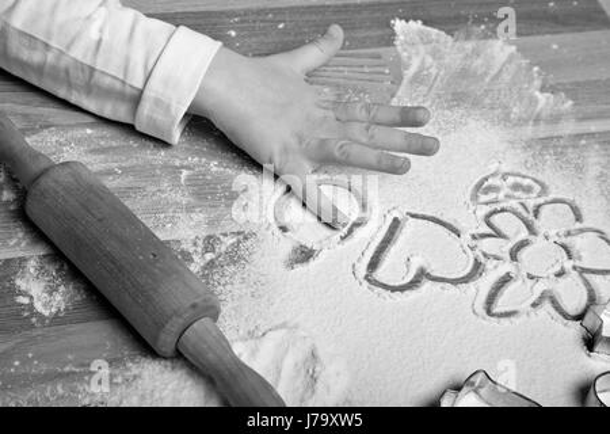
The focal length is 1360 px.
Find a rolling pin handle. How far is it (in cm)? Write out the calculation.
Pixel: (225, 366)
Endpoints: (187, 330), (283, 406)
Apparent span = √((283 - 187)² + (406 - 330)²) = 122 px
True span ≈ 6.2 cm
Distance = focal length · true span / apparent span = 1360 · 6.2 / 122 = 69.1 cm
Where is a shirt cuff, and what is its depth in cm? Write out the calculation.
Pixel: (174, 84)
Endpoints: (152, 134), (198, 33)
Apparent span = √((198 - 152)² + (134 - 33)²) = 111 px
True span ≈ 6.7 cm
Distance = focal length · true span / apparent span = 1360 · 6.7 / 111 = 82.1 cm
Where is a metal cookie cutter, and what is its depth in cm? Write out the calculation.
Pixel: (484, 393)
Endpoints: (445, 392), (540, 406)
Apparent span = √((540 - 445)² + (406 - 392)²) = 96 px
True span ≈ 4.9 cm
Distance = focal length · true span / apparent span = 1360 · 4.9 / 96 = 69.4 cm
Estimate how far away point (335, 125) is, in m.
0.825
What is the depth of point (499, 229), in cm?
78.9
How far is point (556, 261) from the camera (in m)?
0.774
